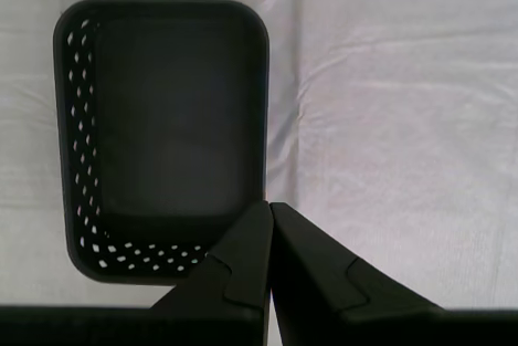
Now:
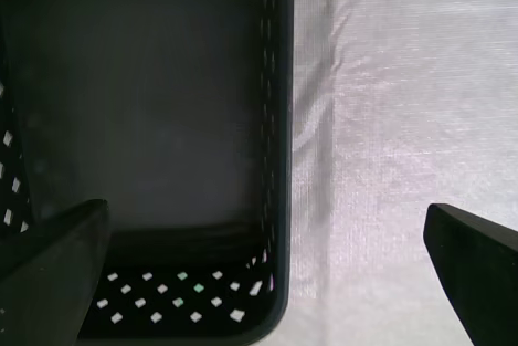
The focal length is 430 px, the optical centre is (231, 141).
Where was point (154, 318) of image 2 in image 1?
[179, 269]
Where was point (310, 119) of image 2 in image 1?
[284, 149]
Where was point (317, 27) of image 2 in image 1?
[289, 92]
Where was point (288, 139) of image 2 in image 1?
[264, 160]
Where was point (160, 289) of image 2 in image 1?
[183, 254]
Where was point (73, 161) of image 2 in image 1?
[132, 169]
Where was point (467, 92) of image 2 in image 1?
[384, 136]
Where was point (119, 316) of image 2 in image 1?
[157, 266]
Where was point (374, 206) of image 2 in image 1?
[326, 208]
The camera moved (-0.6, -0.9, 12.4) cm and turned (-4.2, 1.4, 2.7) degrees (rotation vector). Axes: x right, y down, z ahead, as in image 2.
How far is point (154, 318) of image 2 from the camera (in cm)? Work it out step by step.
Same point in image 1: (179, 269)
Lens distortion: small
With the camera's turn undone = (179, 269) rotated by (4.2, -1.4, -2.7) degrees = (175, 238)
Parallax in y = 238 - 318 = -80 px
Pixels from centre = 238 - 141 = 97 px
Depth = (focal length * move down - pixels from centre * move ahead) / parallax = (430 * (-0.9) - 97 * 12.4) / (-80) = (-387 - 1202.8) / (-80) = -1589.8 / (-80) = 19.9 cm
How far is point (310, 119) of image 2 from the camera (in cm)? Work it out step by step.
Same point in image 1: (284, 149)
Lens distortion: small
With the camera's turn undone = (284, 149) rotated by (4.2, -1.4, -2.7) degrees = (273, 115)
Parallax in x = 273 - 310 = -37 px
Pixels from centre = 273 - 231 = 42 px
Depth = (focal length * move right - pixels from centre * move ahead) / parallax = (430 * (-0.6) - 42 * 12.4) / (-37) = (-258 - 520.8) / (-37) = -778.8 / (-37) = 21.0 cm
